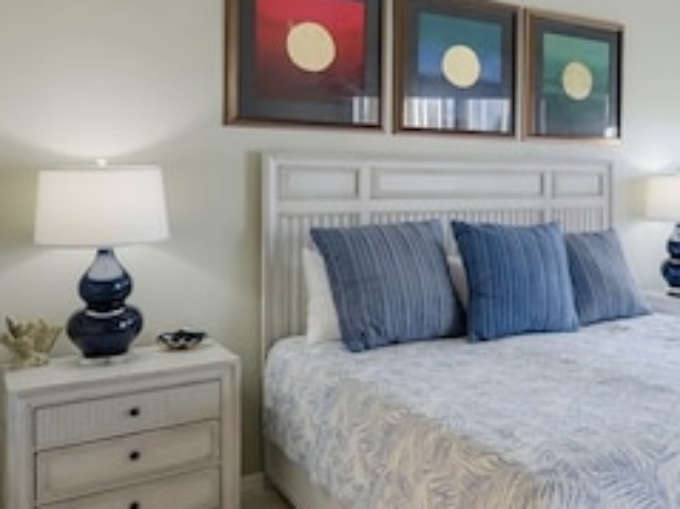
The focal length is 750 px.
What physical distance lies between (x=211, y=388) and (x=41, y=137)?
1.11m

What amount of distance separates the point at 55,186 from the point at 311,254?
0.92 metres

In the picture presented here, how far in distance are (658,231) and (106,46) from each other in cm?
305

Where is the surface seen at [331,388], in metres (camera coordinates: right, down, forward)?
(0.01, 0.45, 2.71)

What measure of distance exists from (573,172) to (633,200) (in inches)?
21.0

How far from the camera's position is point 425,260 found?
3139mm

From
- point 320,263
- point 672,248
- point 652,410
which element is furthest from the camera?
point 672,248

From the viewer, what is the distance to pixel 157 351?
3.14 meters

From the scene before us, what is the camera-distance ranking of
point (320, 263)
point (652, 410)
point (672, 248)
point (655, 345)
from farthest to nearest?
1. point (672, 248)
2. point (320, 263)
3. point (655, 345)
4. point (652, 410)

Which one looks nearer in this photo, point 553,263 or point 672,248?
point 553,263

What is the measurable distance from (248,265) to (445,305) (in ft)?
2.86

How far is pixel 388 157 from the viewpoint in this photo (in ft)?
11.8

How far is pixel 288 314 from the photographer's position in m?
3.46

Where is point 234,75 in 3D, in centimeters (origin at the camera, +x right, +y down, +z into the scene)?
(-39, -76, 334)

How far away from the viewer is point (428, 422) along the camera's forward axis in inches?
83.2

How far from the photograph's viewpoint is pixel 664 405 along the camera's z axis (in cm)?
198

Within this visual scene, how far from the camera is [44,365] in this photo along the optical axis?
3.02 meters

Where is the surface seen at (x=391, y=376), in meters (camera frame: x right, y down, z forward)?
(0.19, 0.40, 2.57)

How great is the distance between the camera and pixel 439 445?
201 cm

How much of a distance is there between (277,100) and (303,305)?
2.94 ft

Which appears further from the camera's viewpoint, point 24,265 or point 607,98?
point 607,98

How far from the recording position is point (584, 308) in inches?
128

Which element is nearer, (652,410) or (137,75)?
(652,410)
